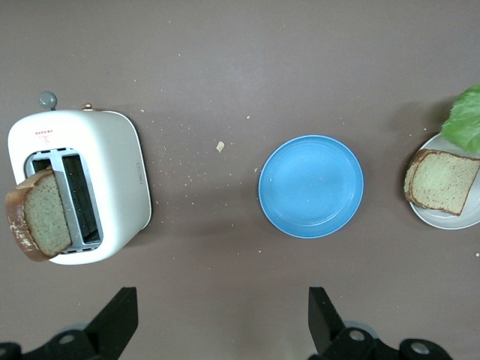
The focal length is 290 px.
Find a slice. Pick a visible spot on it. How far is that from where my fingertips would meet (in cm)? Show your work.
Where the fingertips would meet: pixel (224, 293), depth ≈ 16.4 cm
Slice: pixel (35, 214), depth ≈ 35.3 cm
Ahead = object depth - fingertip depth = 35.3 - 16.4 = 18.9 cm
Right of the fingertips ≈ -24.3 cm
Down from the fingertips ≈ -2.4 cm
Distance = √(ahead² + right² + down²) = √(18.9² + (-24.3)² + (-2.4)²) = 30.9 cm
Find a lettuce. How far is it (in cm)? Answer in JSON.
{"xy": [460, 129], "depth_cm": 46.5}
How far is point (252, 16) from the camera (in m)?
0.51
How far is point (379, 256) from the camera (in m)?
0.60
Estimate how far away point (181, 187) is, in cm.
56.7
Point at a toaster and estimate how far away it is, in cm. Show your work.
Location: (91, 148)
Opposite edges: (64, 110), (101, 259)
Size in pixels = √((101 - 64)² + (259 - 110)²) = 154 px
Actual size ≈ 21.3 cm
Distance from the camera = focal length × actual size / size in pixels = 290 × 21.3 / 154 = 40.1 cm
